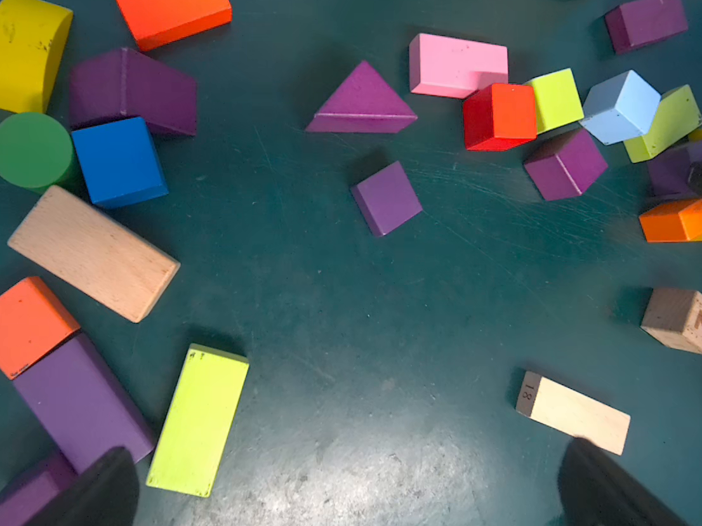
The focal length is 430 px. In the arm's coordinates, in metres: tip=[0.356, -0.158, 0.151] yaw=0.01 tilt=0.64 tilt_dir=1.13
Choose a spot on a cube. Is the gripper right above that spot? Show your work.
Cube: pixel (622, 103)
Spot straight below the gripper: (265, 341)
Offset right in the image ≈ 0.211 m
Offset up in the image ≈ 0.128 m
Image right, in the arm's axes = (cos(yaw), sin(yaw)) = (cos(0.01), sin(0.01)) = (1.000, 0.010)
Image up, in the arm's axes = (-sin(yaw), cos(yaw)) = (-0.010, 1.000)
Move = offset right * image right + offset up * image up = 0.211 * (1.000, 0.010) + 0.128 * (-0.010, 1.000) = (0.210, 0.130) m
Goal = tip + move = (0.356, -0.158) + (0.210, 0.130) = (0.566, -0.028) m
Length of the move = sqrt(0.210^2 + 0.130^2) = 0.247 m
Lined up (within 0.02 m)? 0.247 >= 0.02, so no
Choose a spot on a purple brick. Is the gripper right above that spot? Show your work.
Purple brick: pixel (72, 391)
Spot straight below the gripper: (265, 341)
Offset right in the image ≈ -0.085 m
Offset up in the image ≈ -0.012 m
Image right, in the arm's axes = (cos(yaw), sin(yaw)) = (cos(0.01), sin(0.01)) = (1.000, 0.010)
Image up, in the arm's axes = (-sin(yaw), cos(yaw)) = (-0.010, 1.000)
Move = offset right * image right + offset up * image up = -0.085 * (1.000, 0.010) + (-0.012) * (-0.010, 1.000) = (-0.085, -0.013) m
Goal = tip + move = (0.356, -0.158) + (-0.085, -0.013) = (0.271, -0.171) m
Length of the move = sqrt((-0.085)^2 + (-0.013)^2) = 0.086 m
Lined up (within 0.02 m)? 0.086 >= 0.02, so no
